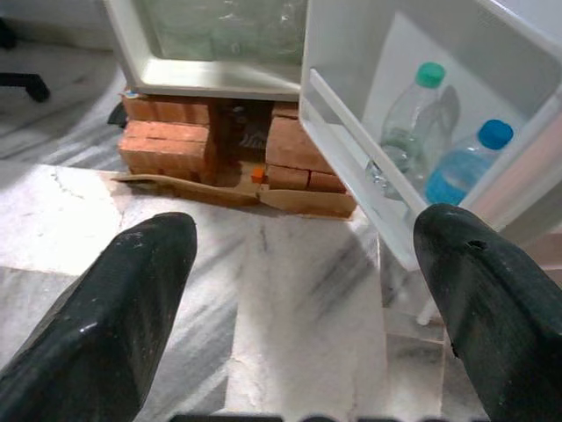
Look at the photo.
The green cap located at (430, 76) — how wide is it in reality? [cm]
Approximately 2.9 cm.
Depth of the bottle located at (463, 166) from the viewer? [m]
About 0.369 m from the camera.
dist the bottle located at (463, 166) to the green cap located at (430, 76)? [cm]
Looks like 10.6 cm.
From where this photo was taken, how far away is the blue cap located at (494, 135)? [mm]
The blue cap located at (494, 135) sits about 330 mm away.
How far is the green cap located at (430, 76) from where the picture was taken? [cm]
It's roughly 38.7 cm from the lens.
